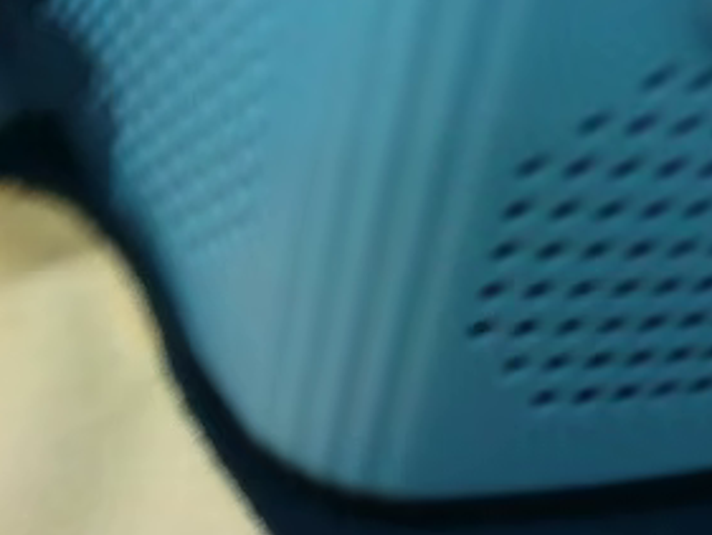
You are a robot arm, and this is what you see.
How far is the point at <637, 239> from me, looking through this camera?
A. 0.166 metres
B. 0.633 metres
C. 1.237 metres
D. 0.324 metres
D. 0.324 metres

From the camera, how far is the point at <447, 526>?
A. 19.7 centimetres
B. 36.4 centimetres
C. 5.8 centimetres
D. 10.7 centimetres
B. 36.4 centimetres

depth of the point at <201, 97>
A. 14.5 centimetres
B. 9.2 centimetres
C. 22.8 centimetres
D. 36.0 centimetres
D. 36.0 centimetres

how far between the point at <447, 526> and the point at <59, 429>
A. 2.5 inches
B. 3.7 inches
B. 3.7 inches

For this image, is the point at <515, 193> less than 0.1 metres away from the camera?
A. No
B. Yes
A. No

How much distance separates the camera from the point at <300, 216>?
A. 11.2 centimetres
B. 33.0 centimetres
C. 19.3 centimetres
B. 33.0 centimetres

